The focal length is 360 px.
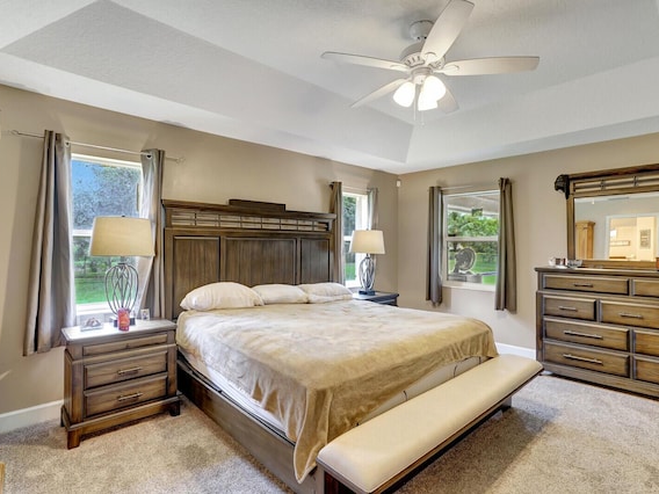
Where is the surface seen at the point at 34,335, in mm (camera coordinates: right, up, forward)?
(-2222, -668, 2751)

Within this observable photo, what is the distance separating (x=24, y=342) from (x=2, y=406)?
0.49 m

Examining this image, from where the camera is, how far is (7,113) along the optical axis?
277cm

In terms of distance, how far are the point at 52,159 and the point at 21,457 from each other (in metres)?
2.09

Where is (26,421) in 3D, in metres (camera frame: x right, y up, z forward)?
(-2.32, -1.34, 2.80)

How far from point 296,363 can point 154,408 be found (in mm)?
1595

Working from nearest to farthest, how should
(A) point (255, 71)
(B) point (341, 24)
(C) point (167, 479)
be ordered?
(C) point (167, 479)
(B) point (341, 24)
(A) point (255, 71)

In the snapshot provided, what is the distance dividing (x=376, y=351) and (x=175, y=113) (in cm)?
269

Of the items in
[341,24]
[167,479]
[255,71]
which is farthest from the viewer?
[255,71]

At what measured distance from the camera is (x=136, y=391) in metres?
2.73

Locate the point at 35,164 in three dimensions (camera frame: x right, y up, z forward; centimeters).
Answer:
(-230, 65, 286)

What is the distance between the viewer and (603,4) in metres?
2.23

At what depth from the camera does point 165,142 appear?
11.6 ft

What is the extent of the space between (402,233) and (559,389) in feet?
9.94

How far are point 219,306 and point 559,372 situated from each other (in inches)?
139

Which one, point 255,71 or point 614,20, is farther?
point 255,71

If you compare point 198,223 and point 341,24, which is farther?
point 198,223

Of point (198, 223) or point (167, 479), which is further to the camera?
point (198, 223)

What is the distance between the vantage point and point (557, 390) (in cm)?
345

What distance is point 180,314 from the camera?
325 cm

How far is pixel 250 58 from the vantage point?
2999 millimetres

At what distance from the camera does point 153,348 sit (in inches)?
111

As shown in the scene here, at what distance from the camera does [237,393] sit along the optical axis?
7.58 feet
